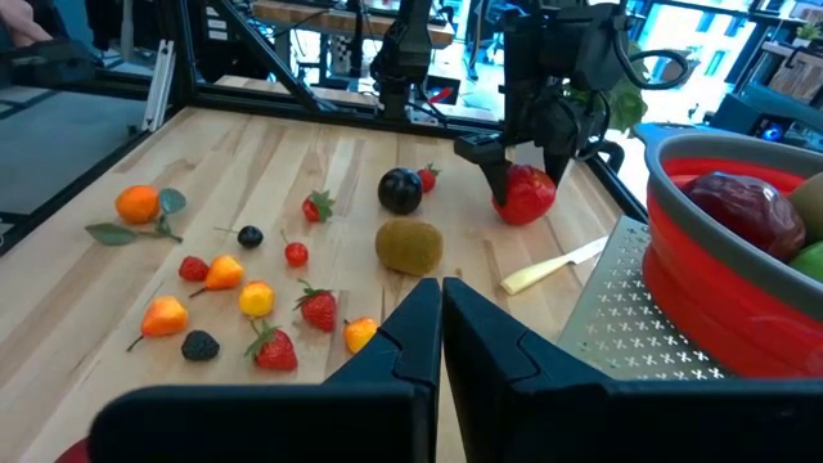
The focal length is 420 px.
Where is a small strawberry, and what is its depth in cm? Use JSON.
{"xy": [315, 304], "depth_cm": 36.7}
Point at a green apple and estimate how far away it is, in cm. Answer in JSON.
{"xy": [813, 265], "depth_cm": 20.1}
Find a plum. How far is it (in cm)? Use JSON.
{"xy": [741, 201], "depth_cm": 21.7}
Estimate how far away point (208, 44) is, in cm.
162.7
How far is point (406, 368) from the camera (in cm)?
6.2
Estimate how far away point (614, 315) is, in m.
0.242
